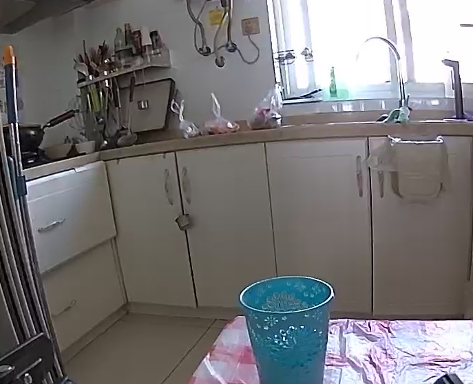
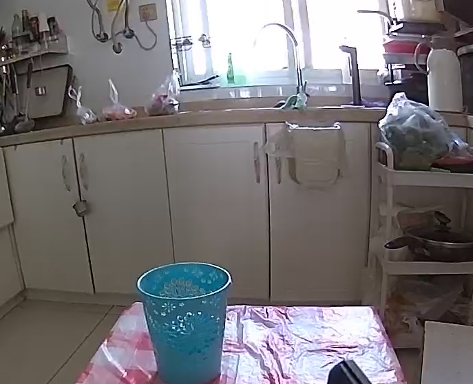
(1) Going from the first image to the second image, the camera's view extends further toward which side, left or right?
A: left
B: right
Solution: B
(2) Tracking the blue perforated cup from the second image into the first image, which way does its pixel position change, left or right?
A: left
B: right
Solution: B
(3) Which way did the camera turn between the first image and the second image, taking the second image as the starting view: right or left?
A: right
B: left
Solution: B
